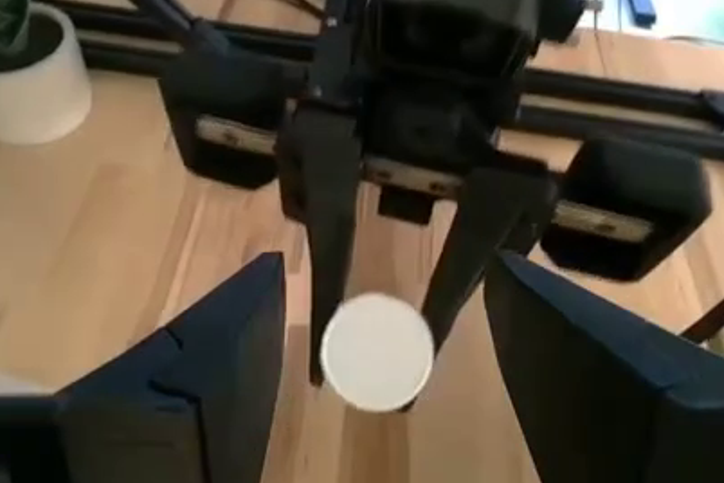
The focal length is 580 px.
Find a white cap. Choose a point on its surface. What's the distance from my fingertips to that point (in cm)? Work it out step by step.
Where the fingertips would meet: pixel (396, 273), depth ~ 10.9 cm
White cap: pixel (377, 352), depth ~ 13.3 cm
Ahead = object depth - fingertip depth = 13.3 - 10.9 = 2.4 cm
Right of the fingertips ~ -0.2 cm
Down from the fingertips ~ 2.2 cm
Total distance = sqrt(ahead**2 + right**2 + down**2) = sqrt(2.4**2 + (-0.2)**2 + 2.2**2) = 3.3 cm
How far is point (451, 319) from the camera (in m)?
0.182
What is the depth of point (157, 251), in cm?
43.2
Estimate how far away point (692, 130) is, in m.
0.553
